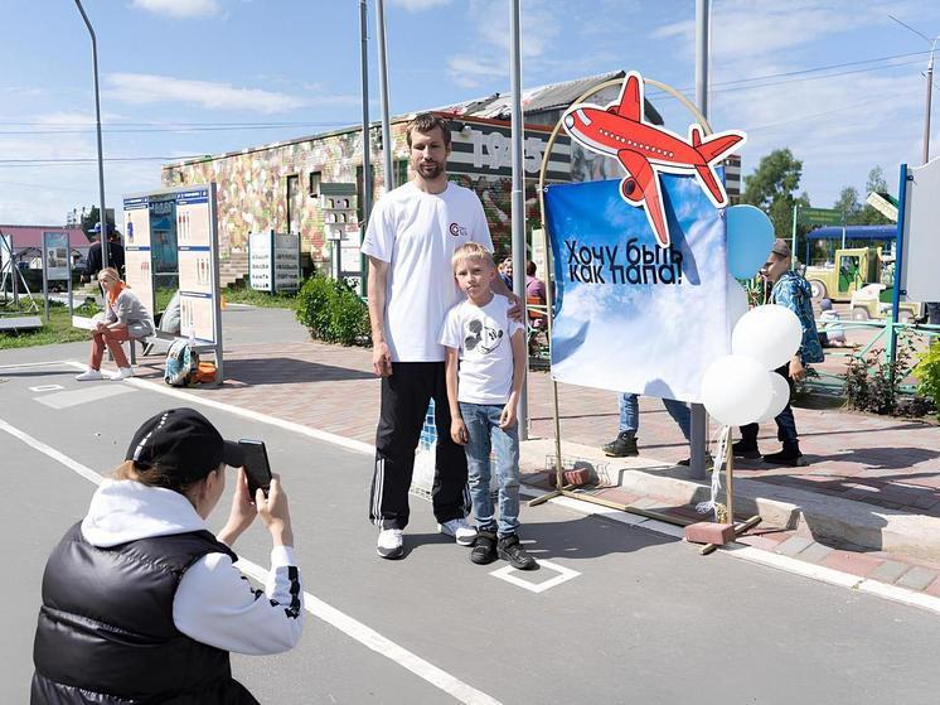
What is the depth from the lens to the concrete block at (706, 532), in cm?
450.0
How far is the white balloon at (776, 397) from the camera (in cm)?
459.8
